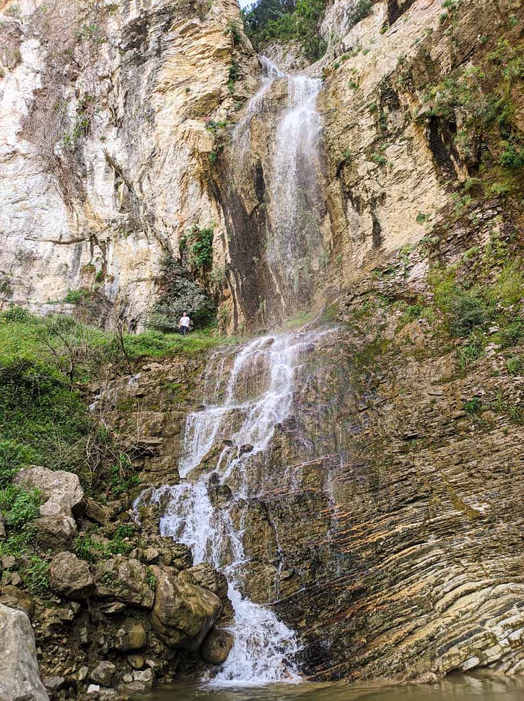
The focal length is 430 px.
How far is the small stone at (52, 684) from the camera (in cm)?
513.7
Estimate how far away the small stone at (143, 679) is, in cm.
585.2
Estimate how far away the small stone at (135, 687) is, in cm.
569.1
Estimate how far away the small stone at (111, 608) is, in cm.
626.2
